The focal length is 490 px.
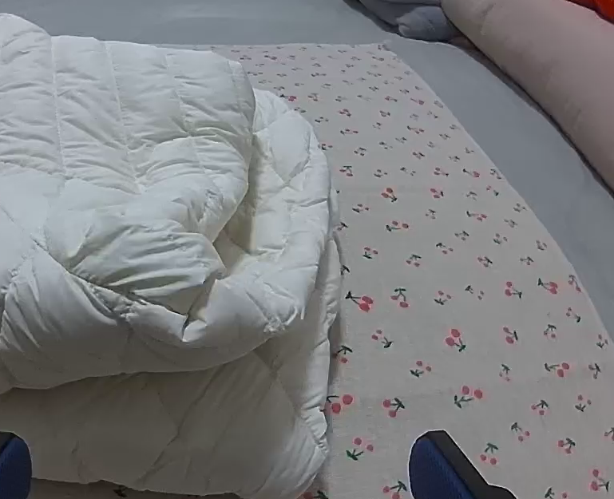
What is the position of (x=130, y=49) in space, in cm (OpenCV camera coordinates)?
(-9.8, -11.9, 25.9)

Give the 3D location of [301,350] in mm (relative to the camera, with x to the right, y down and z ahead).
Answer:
(-2, 45, 215)

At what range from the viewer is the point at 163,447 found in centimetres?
18.3

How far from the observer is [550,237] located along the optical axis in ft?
1.327

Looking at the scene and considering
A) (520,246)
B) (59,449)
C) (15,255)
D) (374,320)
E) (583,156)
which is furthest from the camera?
(583,156)

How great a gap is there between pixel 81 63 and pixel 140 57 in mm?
34

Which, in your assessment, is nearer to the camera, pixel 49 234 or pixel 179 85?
pixel 49 234

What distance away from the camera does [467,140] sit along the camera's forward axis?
52.6 centimetres

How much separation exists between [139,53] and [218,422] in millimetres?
205

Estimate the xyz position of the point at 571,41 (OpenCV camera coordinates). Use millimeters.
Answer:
(370, -286, 563)

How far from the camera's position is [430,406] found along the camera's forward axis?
26.1 centimetres

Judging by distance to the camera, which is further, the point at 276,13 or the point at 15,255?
the point at 276,13

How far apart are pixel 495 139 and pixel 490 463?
408 mm

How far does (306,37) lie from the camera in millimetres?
749

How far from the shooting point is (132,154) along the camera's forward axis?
0.746 ft

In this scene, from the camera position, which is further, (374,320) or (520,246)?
(520,246)

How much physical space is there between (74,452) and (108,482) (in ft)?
0.117

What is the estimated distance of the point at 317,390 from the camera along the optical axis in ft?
0.686

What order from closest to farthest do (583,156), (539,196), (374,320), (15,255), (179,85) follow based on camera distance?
(15,255) → (179,85) → (374,320) → (539,196) → (583,156)

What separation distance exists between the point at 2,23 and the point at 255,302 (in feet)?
0.876

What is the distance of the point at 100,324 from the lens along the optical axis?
0.140m

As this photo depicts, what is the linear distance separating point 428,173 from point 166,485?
363mm

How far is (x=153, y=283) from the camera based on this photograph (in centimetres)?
13.9
